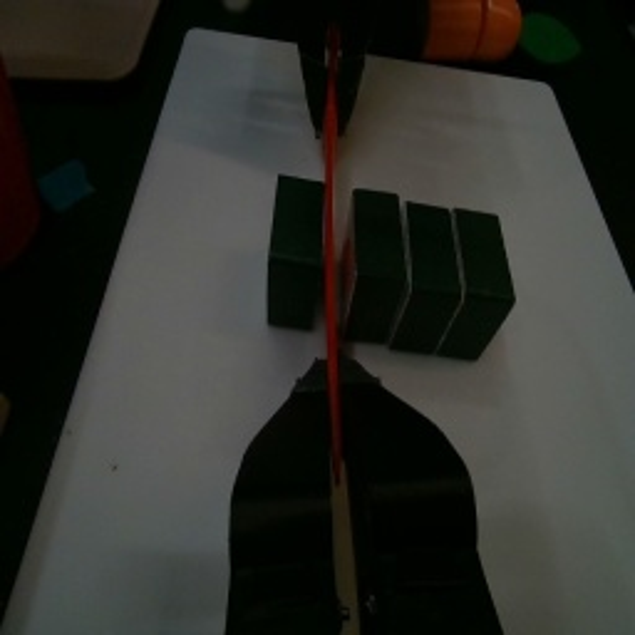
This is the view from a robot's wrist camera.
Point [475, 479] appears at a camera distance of 14.3 centimetres.
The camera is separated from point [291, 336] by 16.4 centimetres.
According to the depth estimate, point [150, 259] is 17.6 centimetres from the camera.
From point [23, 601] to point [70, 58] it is 23.3 centimetres.
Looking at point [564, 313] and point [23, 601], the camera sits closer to point [23, 601].
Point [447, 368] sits 16.5 centimetres from the camera.
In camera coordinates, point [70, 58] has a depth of 23.7 centimetres.
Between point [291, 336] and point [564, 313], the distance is 13.3 centimetres.
